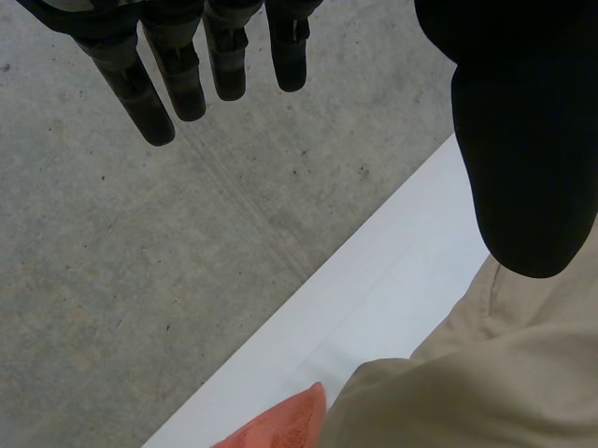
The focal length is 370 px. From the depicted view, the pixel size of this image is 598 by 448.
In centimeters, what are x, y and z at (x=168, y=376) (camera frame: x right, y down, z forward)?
(-18.9, 21.5, 52.4)

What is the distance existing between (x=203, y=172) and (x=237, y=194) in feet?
0.203

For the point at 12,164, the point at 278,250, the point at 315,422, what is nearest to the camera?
the point at 315,422

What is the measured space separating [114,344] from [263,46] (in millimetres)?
504

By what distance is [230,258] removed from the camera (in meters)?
0.566

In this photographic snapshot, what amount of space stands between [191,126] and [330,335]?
1.176ft

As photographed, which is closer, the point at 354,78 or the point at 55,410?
the point at 55,410

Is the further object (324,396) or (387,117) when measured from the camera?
(387,117)

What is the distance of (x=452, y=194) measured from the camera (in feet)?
1.947

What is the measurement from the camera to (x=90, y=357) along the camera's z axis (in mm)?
484

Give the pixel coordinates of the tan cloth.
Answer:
[494, 384]

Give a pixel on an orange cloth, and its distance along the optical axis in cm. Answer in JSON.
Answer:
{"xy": [276, 425], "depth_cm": 33.2}

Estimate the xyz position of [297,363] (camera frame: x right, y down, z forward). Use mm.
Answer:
(-3, 160, 429)

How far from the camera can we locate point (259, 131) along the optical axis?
1.933ft

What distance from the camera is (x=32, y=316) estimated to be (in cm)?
45.7

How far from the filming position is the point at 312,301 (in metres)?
0.538

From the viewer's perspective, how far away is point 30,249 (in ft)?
1.499

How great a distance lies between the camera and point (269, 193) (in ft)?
1.953

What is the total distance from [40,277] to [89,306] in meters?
0.068
